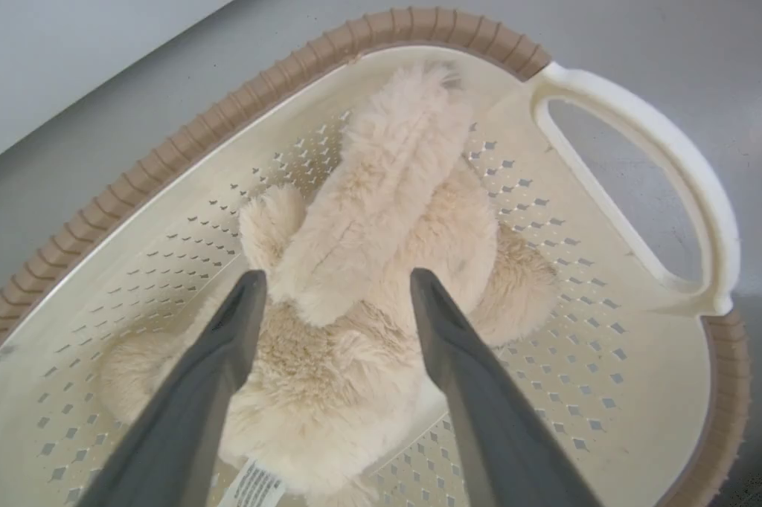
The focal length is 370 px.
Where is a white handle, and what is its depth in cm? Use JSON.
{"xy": [575, 86], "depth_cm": 13.3}
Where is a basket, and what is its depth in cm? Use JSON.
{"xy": [628, 372], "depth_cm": 17.9}
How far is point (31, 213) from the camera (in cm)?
28.4
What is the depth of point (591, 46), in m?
0.291
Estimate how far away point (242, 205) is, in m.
0.191
